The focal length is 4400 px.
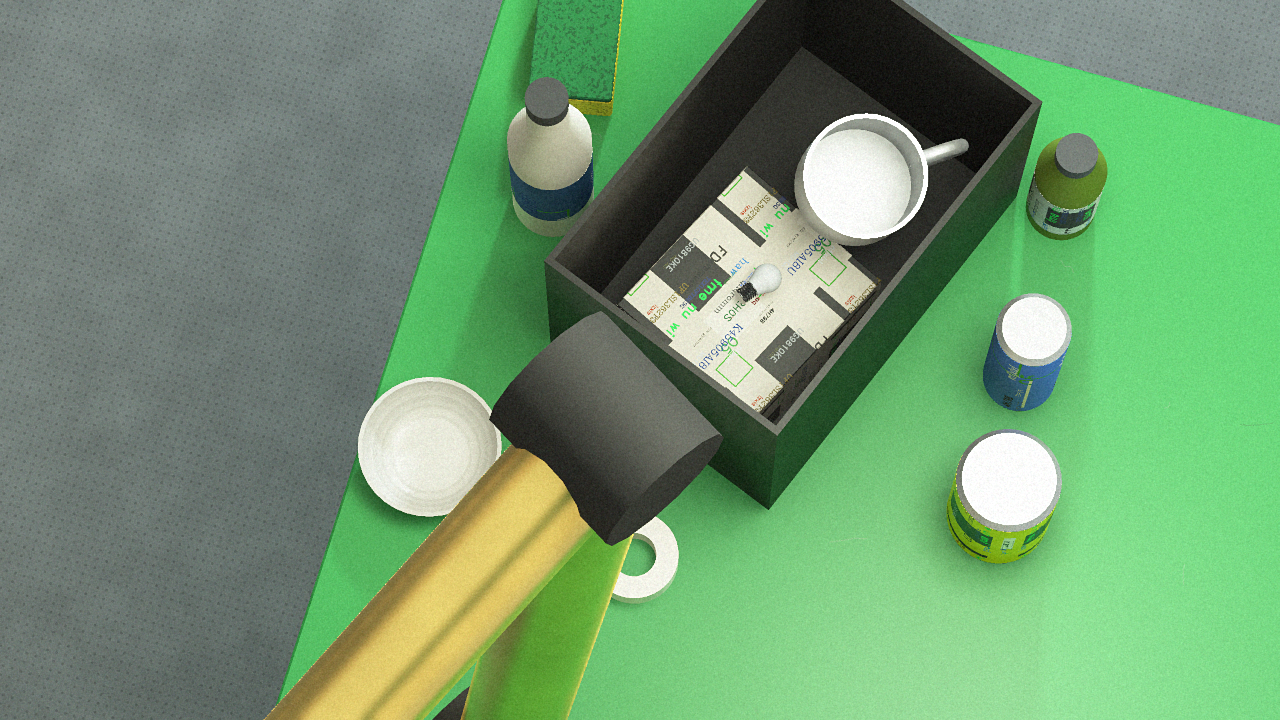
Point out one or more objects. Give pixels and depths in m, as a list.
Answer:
- can (1003,496): 3.066 m
- mug (865,178): 3.138 m

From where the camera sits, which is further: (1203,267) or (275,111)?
(275,111)

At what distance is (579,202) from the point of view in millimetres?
3174

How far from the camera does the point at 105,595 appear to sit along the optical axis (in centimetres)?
393.0

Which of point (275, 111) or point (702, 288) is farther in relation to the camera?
point (275, 111)

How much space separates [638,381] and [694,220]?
0.922 meters

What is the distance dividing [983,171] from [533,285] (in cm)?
38.3

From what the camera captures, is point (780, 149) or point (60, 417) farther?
point (60, 417)

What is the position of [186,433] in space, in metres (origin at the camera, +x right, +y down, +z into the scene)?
(-0.409, 0.066, 3.969)

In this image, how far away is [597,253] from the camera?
3.109 m

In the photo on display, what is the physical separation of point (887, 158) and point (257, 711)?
1.028 metres

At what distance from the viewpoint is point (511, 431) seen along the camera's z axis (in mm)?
2333

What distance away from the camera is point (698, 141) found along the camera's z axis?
3.161 m

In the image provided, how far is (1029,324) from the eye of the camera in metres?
3.073

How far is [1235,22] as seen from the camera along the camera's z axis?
4.070m

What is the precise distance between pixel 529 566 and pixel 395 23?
5.864ft

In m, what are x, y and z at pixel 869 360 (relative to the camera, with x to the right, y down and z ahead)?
(0.163, 0.000, 3.121)

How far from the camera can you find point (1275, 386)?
10.498 ft
